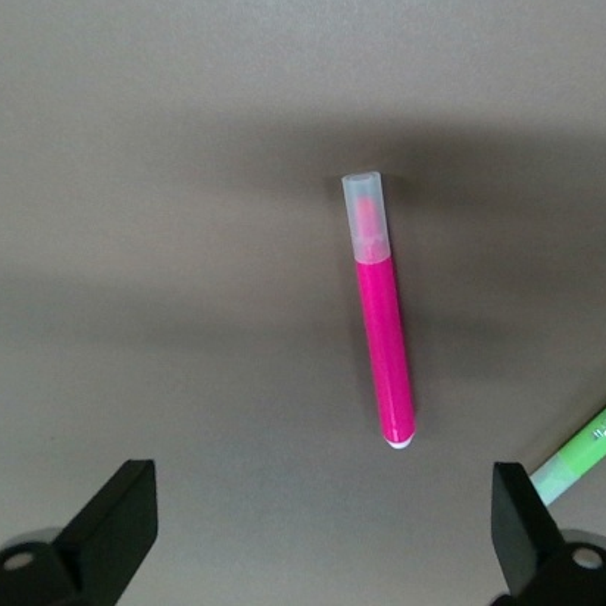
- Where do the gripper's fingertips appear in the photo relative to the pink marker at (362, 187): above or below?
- The gripper's fingertips appear below the pink marker at (362, 187) in the photo.
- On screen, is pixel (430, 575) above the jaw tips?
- No.
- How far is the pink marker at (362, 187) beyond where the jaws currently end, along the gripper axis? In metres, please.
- Still 0.072 metres.
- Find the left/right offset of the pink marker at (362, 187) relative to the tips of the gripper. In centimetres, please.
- 1.0 centimetres to the right to line up with the pink marker at (362, 187).
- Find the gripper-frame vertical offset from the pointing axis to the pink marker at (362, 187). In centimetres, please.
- The gripper's vertical error to the pink marker at (362, 187), expressed in its own frame, is 8.5 centimetres up.
